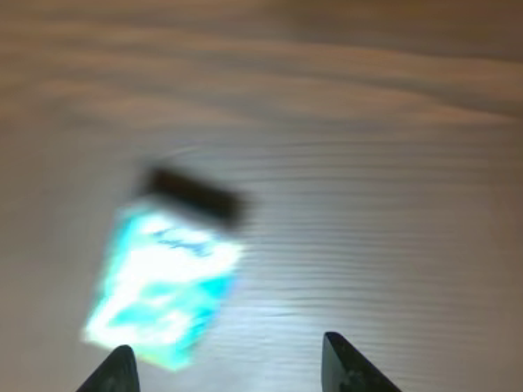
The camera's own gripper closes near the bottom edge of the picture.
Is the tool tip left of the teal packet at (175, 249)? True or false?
false
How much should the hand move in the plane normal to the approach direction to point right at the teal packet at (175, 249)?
Left: 21 mm / down: 37 mm.
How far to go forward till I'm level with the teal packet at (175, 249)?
About 119 mm.
